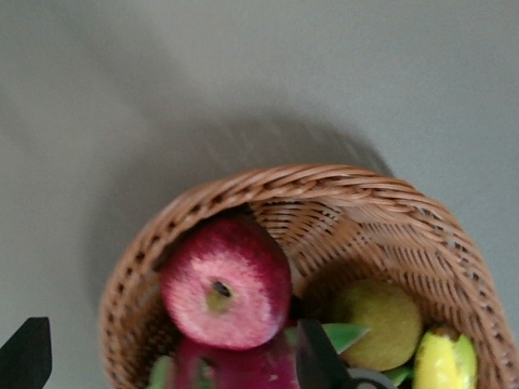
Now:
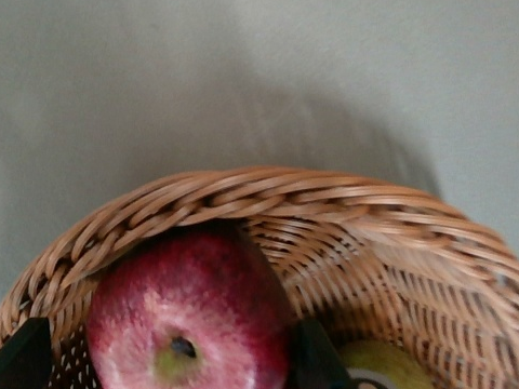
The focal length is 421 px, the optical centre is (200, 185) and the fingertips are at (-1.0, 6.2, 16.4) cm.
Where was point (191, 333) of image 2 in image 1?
[223, 277]
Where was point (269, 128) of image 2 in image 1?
[254, 145]
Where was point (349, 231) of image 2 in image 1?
[326, 204]
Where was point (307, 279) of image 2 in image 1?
[306, 245]
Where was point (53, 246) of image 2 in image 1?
[129, 248]
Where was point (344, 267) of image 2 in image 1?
[330, 231]
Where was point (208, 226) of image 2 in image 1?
[221, 215]
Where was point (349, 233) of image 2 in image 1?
[327, 206]
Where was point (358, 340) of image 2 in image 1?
[355, 282]
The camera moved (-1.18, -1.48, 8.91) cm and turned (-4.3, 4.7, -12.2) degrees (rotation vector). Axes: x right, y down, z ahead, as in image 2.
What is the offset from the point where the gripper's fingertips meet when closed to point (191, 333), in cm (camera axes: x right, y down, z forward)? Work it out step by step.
In image 1: (223, 277)
Lens distortion: small
With the camera's turn undone = (223, 277) rotated by (4.3, -4.7, 12.2) degrees = (172, 244)
Shift in y = 244 − 333 = -89 px
Pixels from centre = 244 − 185 = 59 px
Depth = (focal length × move down − pixels from centre × move ahead) / shift = (421 × (-1.48) − 59 × 8.91) / (-89) = (-623.08 − 525.69) / (-89) = -1148.77 / (-89) = 12.9 cm
Right of the camera = (x − centre x) × depth / focal length = (191 − 200) × 12.9 / 421 = -0.3 cm
Down from the camera = (y − centre y) × depth / focal length = (333 − 185) × 12.9 / 421 = 4.5 cm
Offset = (right, down, depth) − fingertips = (-0.3, 4.5, 12.9) − (-1.0, 6.2, 16.4) = (0.7, -1.7, -3.5) cm
Between the fingers? no
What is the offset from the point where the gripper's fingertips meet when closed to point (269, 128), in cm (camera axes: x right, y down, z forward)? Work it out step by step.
In image 1: (254, 145)
Lens distortion: small
With the camera's turn undone = (254, 145) rotated by (4.3, -4.7, 12.2) degrees = (230, 122)
Shift in x = 230 − 269 = -39 px
Pixels from centre = 230 − 200 = 30 px
Depth = (focal length × move right − pixels from centre × move ahead) / shift = (421 × (-1.18) − 30 × 8.91) / (-39) = (-496.78 − 267.3) / (-39) = -764.08 / (-39) = 19.6 cm
Right of the camera = (x − centre x) × depth / focal length = (269 − 200) × 19.6 / 421 = 3.2 cm
Down from the camera = (y − centre y) × depth / focal length = (128 − 185) × 19.6 / 421 = -2.7 cm
Offset = (right, down, depth) − fingertips = (3.2, -2.7, 19.6) − (-1.0, 6.2, 16.4) = (4.2, -8.9, 3.2) cm
Between the fingers? no
